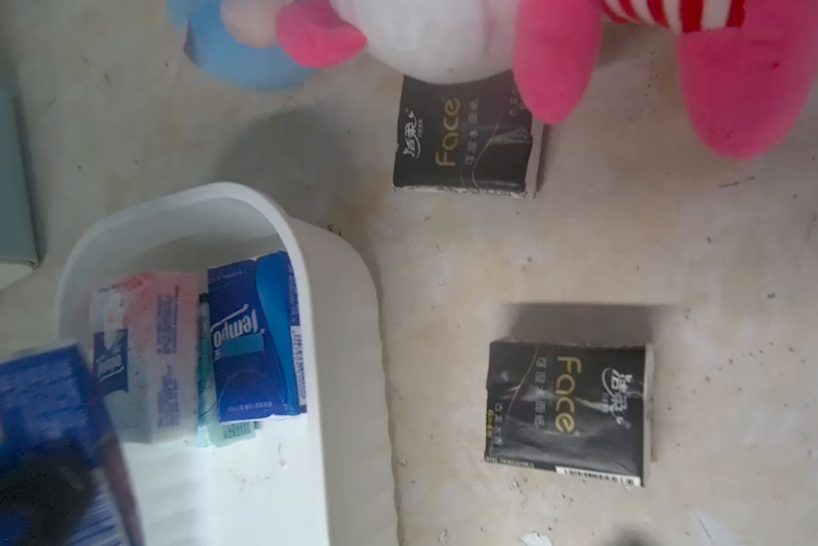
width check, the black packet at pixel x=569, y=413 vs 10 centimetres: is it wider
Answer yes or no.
no
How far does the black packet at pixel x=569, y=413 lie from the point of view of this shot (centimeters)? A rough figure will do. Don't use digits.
eighteen centimetres
